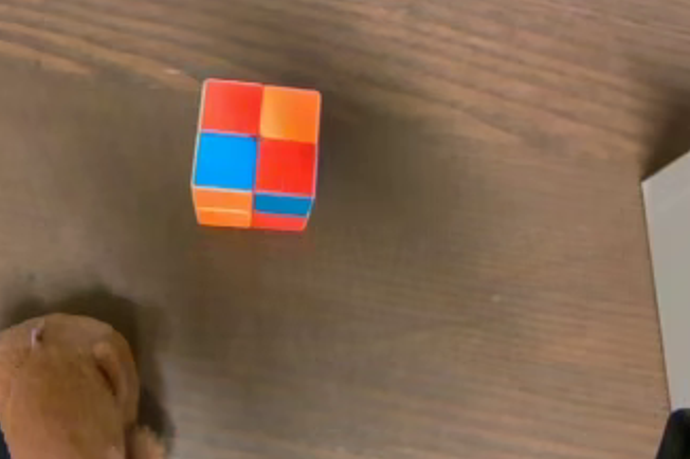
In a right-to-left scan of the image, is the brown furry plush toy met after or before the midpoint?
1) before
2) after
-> 2)
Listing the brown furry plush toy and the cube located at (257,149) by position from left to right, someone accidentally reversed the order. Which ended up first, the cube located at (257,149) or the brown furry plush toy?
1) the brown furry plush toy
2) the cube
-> 2)
